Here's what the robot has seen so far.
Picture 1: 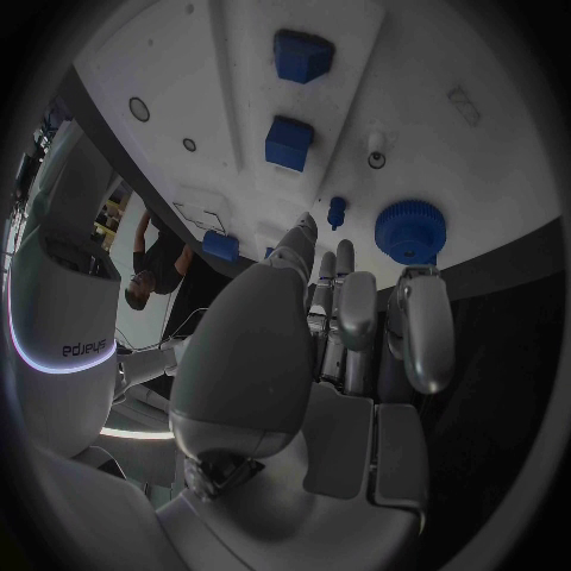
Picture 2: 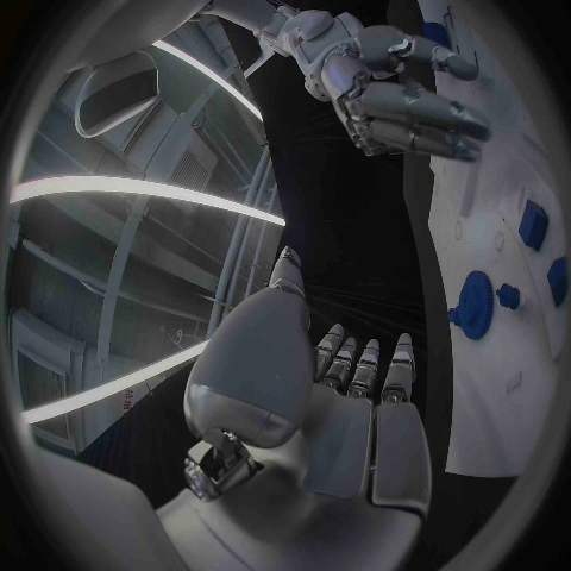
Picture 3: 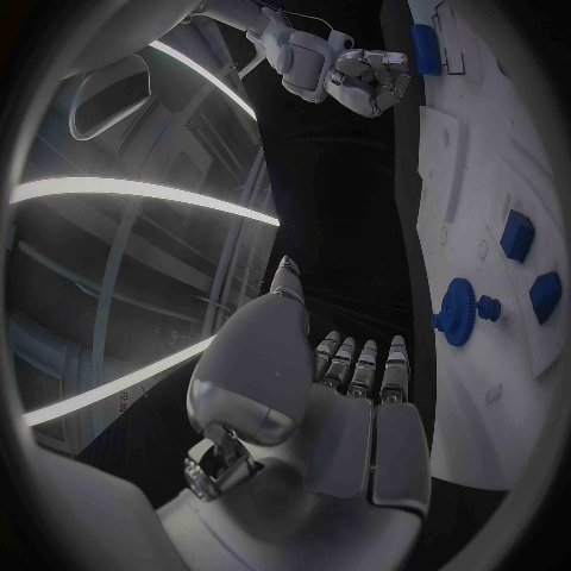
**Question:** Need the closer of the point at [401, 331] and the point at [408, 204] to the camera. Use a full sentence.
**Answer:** Of the point at [401, 331] and the point at [408, 204], the one in front from the camera's view is the point at [408, 204].

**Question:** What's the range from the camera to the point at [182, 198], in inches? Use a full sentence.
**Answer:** Along the camera's viewing axis, the point at [182, 198] is 47 inches out.

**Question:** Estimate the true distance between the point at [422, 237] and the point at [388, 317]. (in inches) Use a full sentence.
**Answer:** A straight line from the point at [422, 237] to the point at [388, 317] would be 32 inches long.

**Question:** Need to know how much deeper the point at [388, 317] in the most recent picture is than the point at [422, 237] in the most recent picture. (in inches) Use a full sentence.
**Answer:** Taking the point at [422, 237] in the most recent picture as the reference, the point at [388, 317] in the most recent picture is farther away by 26 inches.

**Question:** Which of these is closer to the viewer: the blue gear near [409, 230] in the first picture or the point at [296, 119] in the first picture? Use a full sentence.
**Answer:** Between the point at [296, 119] in the first picture and the blue gear near [409, 230] in the first picture, the nearer to the camera turns out to be the point at [296, 119] in the first picture.

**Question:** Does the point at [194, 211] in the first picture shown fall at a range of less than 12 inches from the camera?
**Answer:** yep

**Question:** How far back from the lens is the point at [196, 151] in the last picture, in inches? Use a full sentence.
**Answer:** The estimated depth of the point at [196, 151] in the last picture from the camera is 67 inches.

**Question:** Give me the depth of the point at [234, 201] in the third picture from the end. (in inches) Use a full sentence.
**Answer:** The point at [234, 201] in the third picture from the end lies at roughly 7 inches from the camera.

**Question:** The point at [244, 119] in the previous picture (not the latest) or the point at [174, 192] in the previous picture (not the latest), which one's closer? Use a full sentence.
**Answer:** Comparing the point at [174, 192] in the previous picture (not the latest) and the point at [244, 119] in the previous picture (not the latest), the smaller distance from the camera belongs to the point at [174, 192] in the previous picture (not the latest).

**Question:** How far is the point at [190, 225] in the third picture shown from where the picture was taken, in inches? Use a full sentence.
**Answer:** The point at [190, 225] in the third picture shown is at a depth of 74 inches.

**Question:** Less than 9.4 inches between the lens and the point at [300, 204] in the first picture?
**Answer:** yep

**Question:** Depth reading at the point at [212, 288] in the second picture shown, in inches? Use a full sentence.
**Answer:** The range from the camera to the point at [212, 288] in the second picture shown is 87 inches.

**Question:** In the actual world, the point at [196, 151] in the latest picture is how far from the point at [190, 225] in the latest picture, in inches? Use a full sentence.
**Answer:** The real-world distance between the point at [196, 151] in the latest picture and the point at [190, 225] in the latest picture is approximately 34 inches.

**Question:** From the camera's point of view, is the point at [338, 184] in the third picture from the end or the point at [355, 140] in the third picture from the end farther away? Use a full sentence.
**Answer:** Of the point at [355, 140] in the third picture from the end and the point at [338, 184] in the third picture from the end, the more distant from the viewpoint is the point at [338, 184] in the third picture from the end.

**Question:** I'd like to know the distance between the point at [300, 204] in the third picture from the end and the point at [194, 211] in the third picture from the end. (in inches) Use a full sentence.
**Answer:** The vector from the point at [300, 204] in the third picture from the end to the point at [194, 211] in the third picture from the end has a length of 5 inches.

